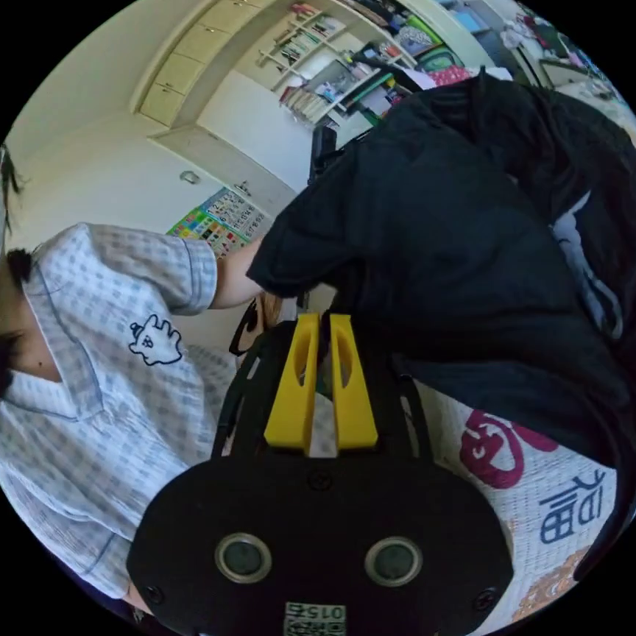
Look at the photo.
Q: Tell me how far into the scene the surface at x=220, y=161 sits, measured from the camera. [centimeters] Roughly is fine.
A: 172 centimeters
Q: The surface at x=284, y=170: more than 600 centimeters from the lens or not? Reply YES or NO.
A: NO
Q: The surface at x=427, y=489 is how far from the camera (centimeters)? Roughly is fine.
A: 4 centimeters
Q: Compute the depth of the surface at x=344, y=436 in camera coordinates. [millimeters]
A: 59 millimeters
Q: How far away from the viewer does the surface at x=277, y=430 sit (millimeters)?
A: 61 millimeters
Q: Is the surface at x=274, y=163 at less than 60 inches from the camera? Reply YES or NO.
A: NO
